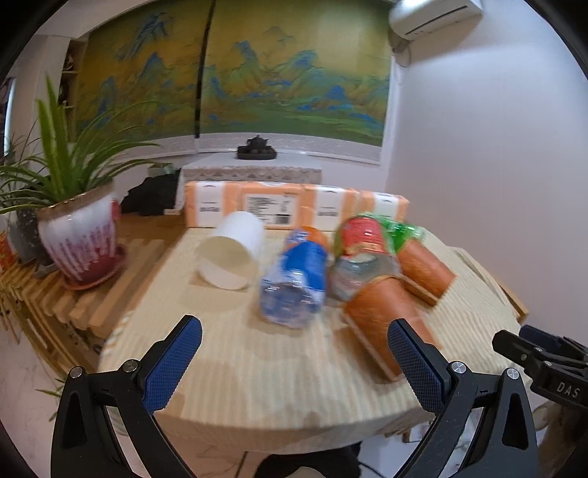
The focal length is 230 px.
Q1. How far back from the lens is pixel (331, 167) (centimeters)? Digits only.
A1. 173.4

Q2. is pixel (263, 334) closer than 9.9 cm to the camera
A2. No.

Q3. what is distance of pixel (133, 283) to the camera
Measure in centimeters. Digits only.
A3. 29.3

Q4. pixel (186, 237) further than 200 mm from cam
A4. Yes.

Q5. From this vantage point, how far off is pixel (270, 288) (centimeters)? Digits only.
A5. 20.9

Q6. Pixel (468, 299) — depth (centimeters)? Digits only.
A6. 28.3

